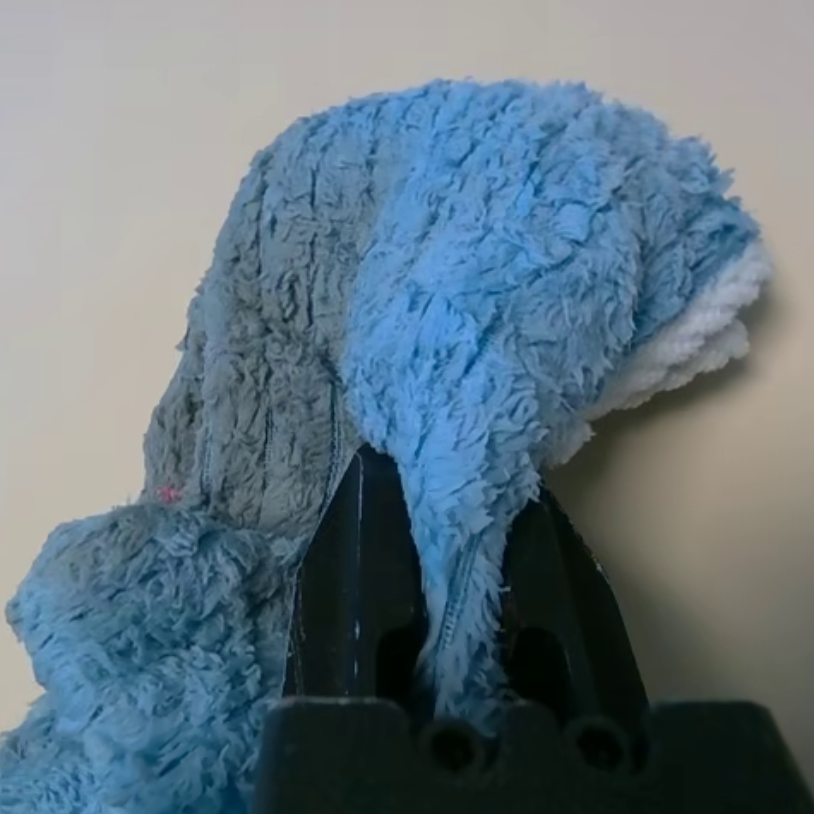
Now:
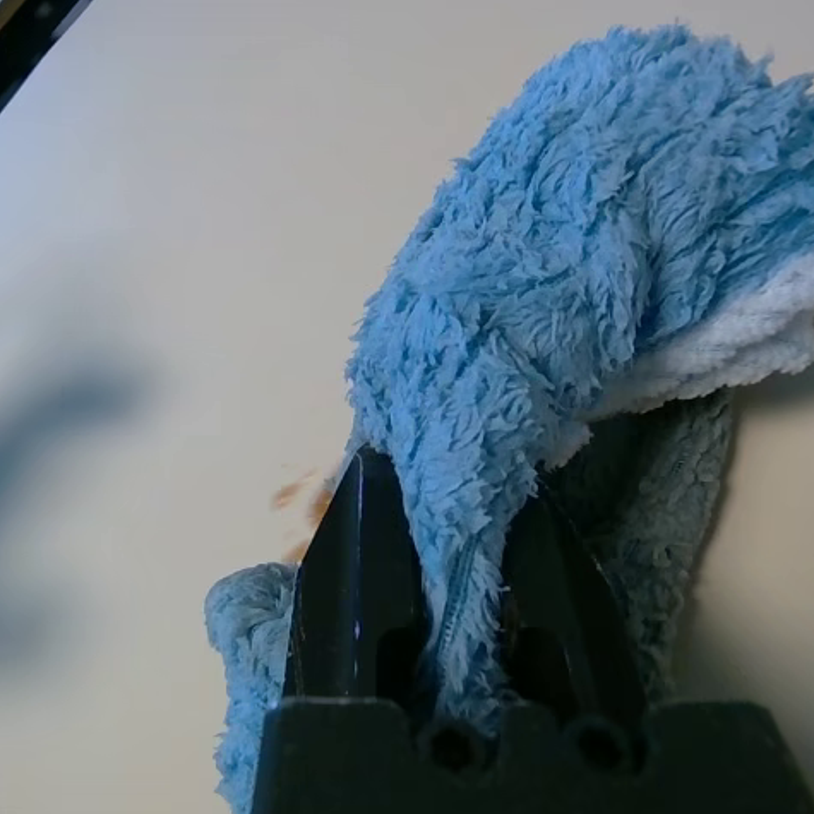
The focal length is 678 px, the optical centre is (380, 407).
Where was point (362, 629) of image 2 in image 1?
on the gripper
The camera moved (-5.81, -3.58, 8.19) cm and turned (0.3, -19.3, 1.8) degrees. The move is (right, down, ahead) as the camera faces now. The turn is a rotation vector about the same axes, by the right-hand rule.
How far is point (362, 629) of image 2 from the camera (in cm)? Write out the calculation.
In image 1: it moves with the camera, so can't triangulate
Depth ≈ 7.5 cm
